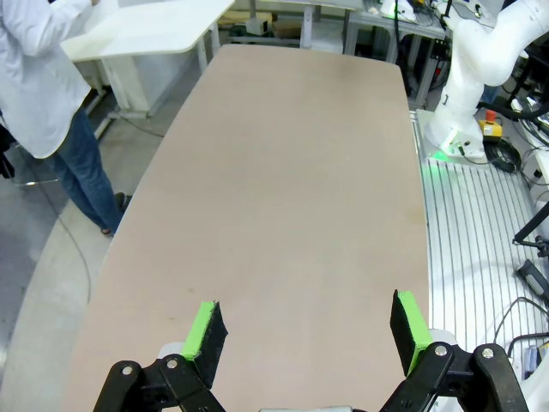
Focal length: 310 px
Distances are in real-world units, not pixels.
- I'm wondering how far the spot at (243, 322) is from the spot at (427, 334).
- 0.417 metres
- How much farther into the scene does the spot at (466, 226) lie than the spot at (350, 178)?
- 0.095 metres
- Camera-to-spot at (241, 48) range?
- 0.949 metres
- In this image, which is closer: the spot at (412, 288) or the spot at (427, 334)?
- the spot at (427, 334)
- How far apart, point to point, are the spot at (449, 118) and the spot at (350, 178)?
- 0.455 metres
